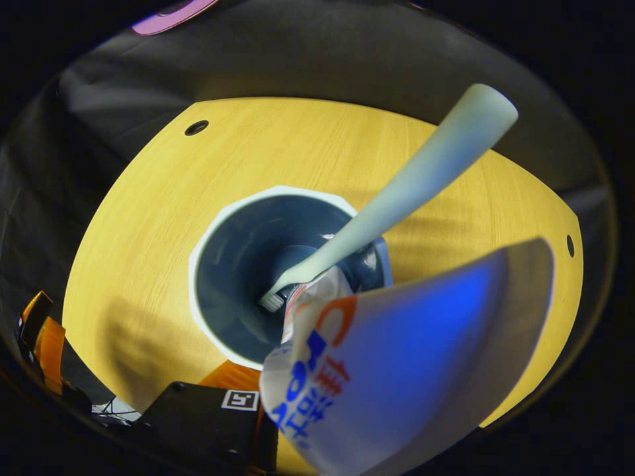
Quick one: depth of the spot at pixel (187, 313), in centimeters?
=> Roughly 19.9 cm from the viewpoint.
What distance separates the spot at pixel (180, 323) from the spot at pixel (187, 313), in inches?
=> 0.8 in or so.
